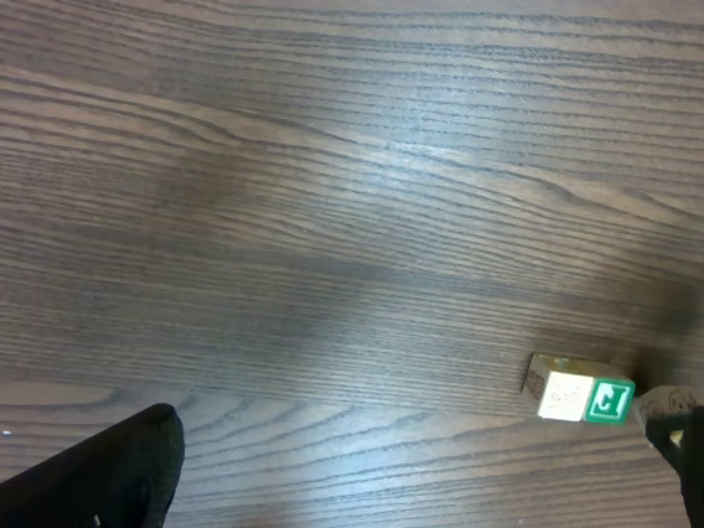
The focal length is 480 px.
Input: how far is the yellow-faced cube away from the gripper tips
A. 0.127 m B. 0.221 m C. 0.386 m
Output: B
